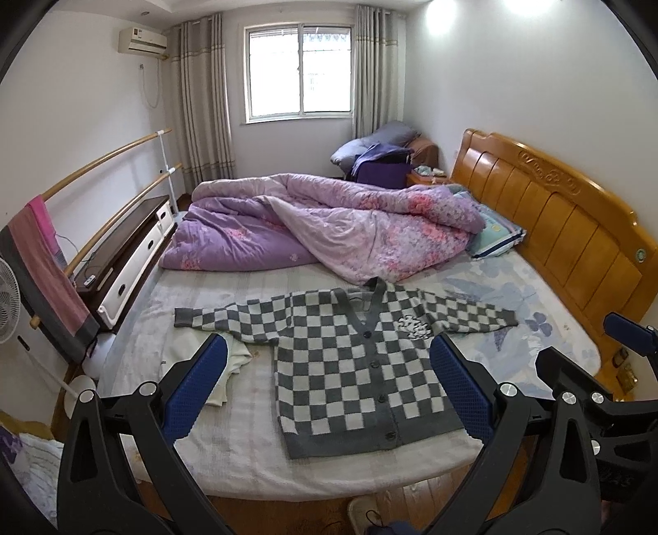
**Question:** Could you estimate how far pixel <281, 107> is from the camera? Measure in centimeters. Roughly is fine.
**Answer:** 284cm.

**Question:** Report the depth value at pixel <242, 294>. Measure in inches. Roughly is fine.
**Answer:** 39in.

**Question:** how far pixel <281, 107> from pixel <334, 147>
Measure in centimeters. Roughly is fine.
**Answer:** 92cm.

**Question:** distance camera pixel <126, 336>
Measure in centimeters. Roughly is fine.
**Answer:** 73cm.

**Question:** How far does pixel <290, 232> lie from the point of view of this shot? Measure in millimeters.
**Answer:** 1186mm.

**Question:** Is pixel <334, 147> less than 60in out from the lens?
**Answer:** No.

